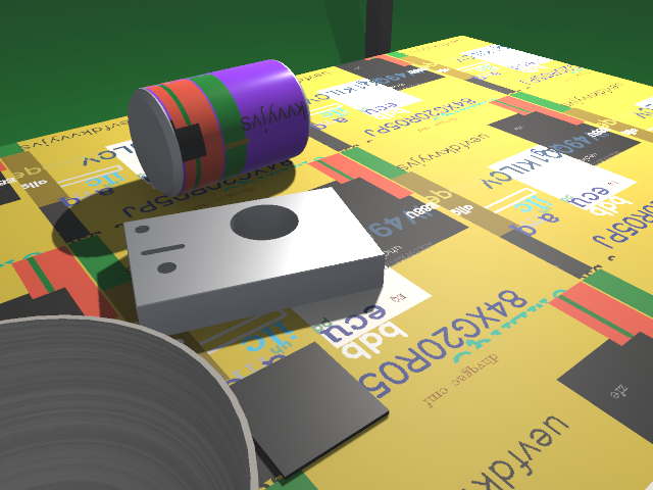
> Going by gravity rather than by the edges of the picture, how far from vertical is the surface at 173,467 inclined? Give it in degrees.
37
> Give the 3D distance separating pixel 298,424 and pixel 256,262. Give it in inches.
3.7
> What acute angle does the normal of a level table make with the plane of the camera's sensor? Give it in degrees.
34
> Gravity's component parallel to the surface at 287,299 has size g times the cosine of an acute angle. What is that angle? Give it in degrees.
0
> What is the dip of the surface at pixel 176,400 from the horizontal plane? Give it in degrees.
77
